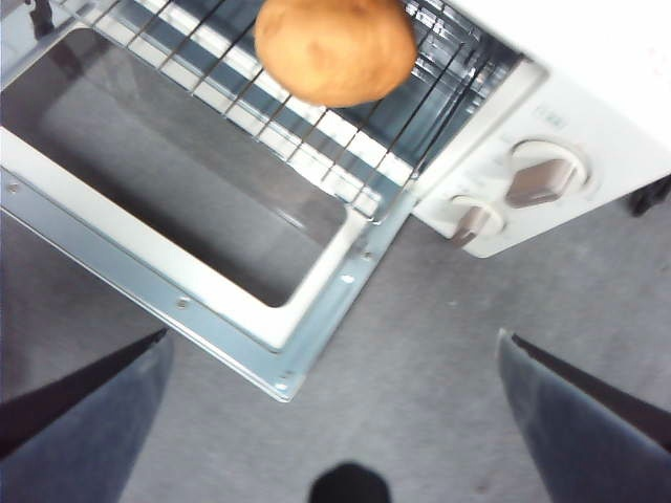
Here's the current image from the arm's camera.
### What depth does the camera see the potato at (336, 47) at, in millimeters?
226

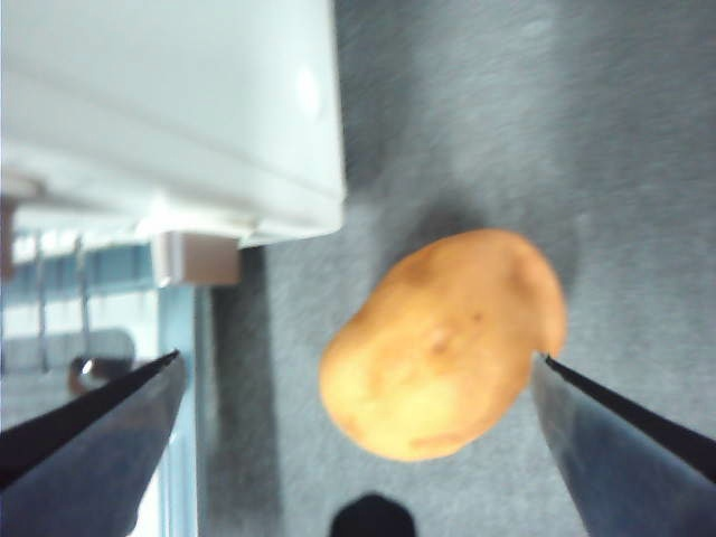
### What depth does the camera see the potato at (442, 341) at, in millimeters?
156

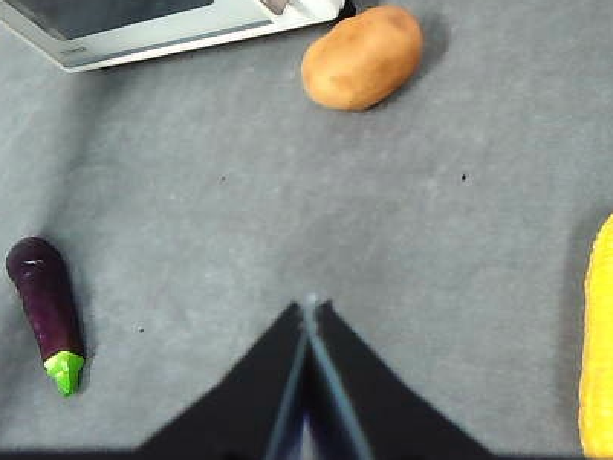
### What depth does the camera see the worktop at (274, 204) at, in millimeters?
527

